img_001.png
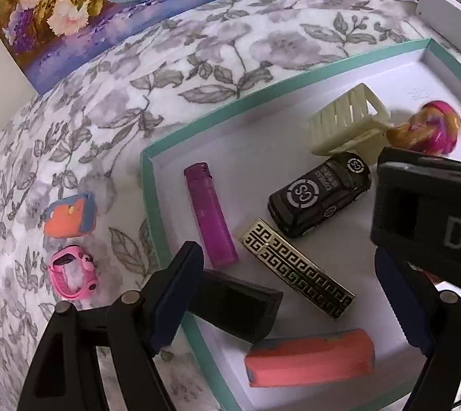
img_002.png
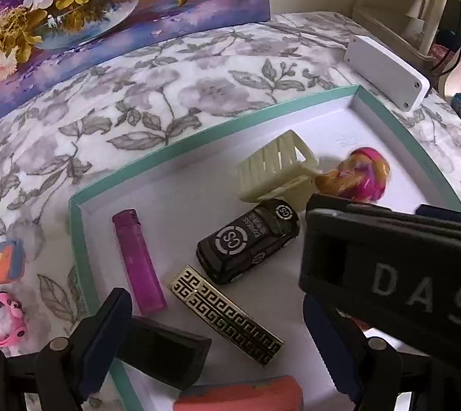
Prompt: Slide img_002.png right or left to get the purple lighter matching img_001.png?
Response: Right

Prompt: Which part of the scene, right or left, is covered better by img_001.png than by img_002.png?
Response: Left

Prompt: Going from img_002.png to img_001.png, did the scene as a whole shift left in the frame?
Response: No

